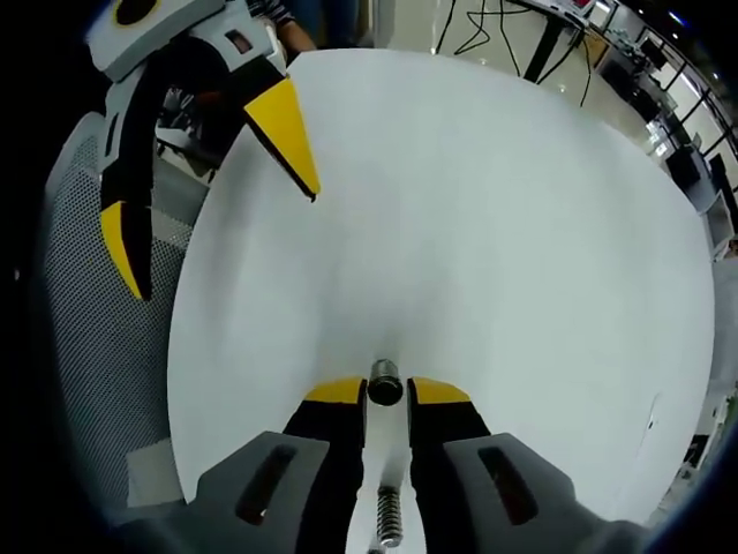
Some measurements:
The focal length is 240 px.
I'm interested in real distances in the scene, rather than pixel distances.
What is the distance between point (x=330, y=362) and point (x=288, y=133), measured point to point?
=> 5.3 inches
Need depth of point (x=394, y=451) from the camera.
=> 5.3 inches
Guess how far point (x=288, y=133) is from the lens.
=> 3.2 inches
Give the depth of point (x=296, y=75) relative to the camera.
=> 9.0 inches
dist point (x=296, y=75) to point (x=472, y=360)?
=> 14.5 inches
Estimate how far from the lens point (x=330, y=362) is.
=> 5.9 inches
